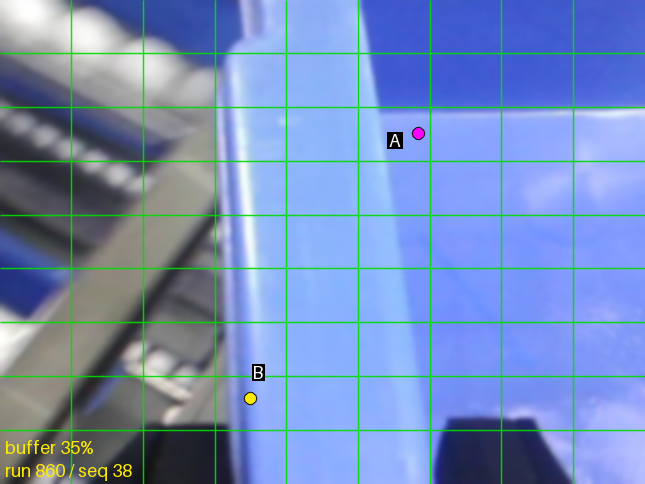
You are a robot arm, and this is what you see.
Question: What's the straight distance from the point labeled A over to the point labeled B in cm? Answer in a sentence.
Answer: Going straight from the point labeled A to the point labeled B covers 23.9 cm.

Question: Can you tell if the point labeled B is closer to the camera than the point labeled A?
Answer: Yes.

